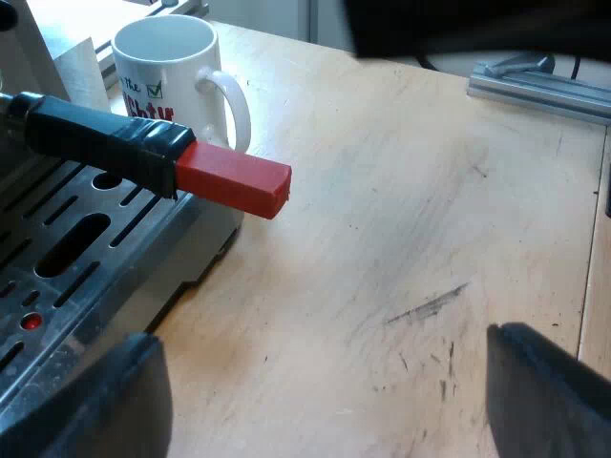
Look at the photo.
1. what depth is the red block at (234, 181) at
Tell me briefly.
The camera sees the red block at (234, 181) at a depth of 23.8 cm.
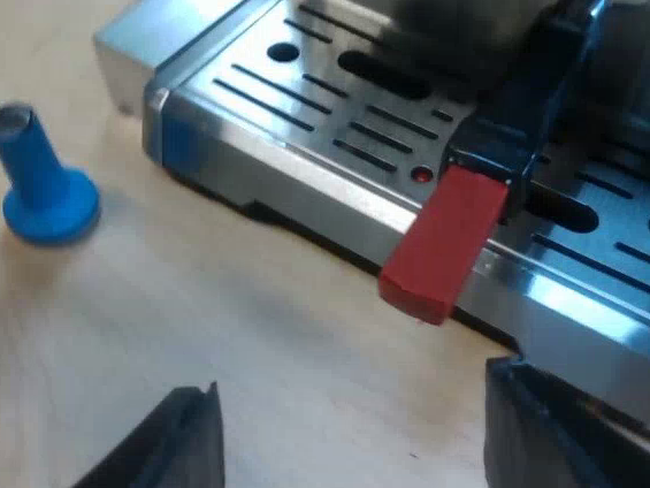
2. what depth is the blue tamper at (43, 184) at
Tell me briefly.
The camera sees the blue tamper at (43, 184) at a depth of 37.2 cm.
